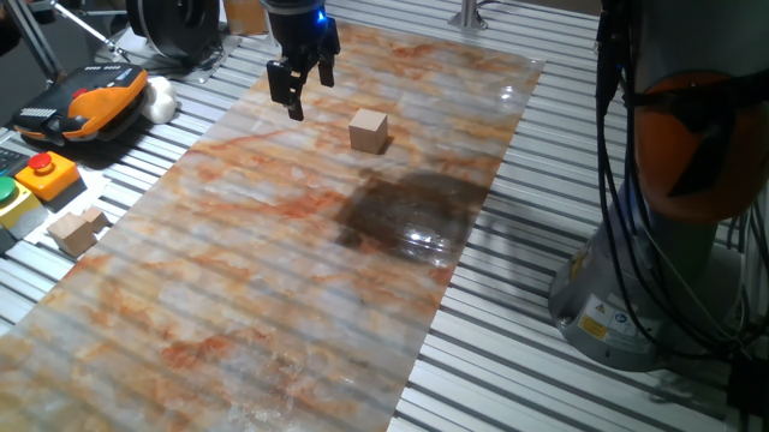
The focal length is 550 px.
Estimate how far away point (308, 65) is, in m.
0.759
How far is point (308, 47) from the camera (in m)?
0.757
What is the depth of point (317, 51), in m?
0.772
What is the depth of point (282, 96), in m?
0.751
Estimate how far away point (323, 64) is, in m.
0.831
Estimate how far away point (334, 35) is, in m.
0.807
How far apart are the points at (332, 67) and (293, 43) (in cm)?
11.7
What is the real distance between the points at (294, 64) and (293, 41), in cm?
3.4
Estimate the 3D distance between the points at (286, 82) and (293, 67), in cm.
3.8
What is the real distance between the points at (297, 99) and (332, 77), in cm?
9.5
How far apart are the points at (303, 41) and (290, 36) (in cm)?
1.8
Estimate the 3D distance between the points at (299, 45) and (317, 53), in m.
0.050
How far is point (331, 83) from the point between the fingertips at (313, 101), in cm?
4.4
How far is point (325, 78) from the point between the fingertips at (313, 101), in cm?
4.5
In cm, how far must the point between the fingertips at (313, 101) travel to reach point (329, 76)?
4.8
